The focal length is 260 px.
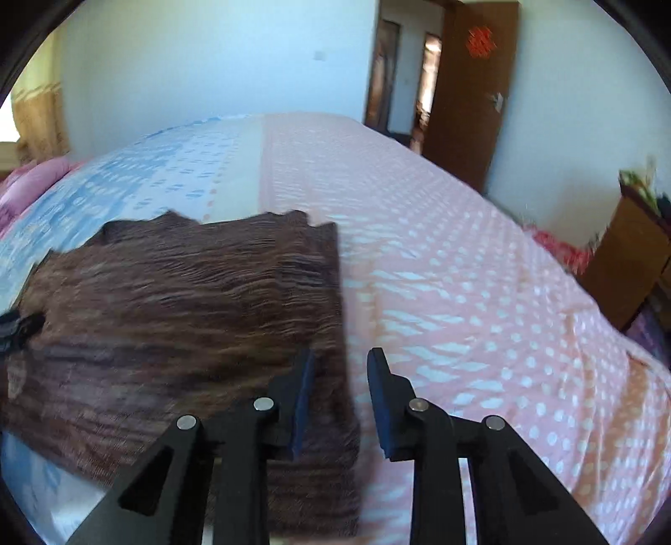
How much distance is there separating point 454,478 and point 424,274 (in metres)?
0.182

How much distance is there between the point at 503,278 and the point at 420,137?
4077mm

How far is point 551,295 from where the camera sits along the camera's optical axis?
0.669ft

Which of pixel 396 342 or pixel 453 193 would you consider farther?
pixel 453 193

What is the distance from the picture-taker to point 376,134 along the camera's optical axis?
0.657m

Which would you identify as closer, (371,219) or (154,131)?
(371,219)

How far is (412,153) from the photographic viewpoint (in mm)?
540

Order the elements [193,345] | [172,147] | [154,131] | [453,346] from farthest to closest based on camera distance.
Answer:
[154,131]
[172,147]
[453,346]
[193,345]

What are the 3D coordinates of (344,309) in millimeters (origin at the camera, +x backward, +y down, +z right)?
(-178, 14, 4)

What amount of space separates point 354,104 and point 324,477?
2.323 m

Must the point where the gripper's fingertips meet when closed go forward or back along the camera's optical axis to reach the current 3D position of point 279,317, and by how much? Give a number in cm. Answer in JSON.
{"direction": "forward", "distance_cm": 2.7}

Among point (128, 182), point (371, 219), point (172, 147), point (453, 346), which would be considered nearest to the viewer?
point (453, 346)

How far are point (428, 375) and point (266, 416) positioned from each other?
0.107 metres

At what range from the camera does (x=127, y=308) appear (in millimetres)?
148

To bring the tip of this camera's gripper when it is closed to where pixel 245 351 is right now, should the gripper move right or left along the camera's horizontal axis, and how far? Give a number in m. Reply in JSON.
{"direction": "left", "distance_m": 0.054}

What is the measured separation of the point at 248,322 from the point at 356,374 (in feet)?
0.237

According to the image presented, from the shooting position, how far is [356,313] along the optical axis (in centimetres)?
17.6

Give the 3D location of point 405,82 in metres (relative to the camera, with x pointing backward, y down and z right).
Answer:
(-2.880, -3.111, 1.012)

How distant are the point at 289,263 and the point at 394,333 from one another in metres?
0.089

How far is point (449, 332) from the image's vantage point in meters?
0.168

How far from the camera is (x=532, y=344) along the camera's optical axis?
160 millimetres

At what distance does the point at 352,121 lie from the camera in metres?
0.827

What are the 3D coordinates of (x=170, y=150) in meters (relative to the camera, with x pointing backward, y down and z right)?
(-0.503, -0.366, -0.442)

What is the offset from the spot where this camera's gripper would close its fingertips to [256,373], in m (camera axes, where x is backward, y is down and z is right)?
(-0.001, 0.009, -0.045)

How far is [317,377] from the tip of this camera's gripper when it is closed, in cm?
1.5

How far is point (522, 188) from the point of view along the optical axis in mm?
1464

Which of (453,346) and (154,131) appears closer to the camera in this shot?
(453,346)
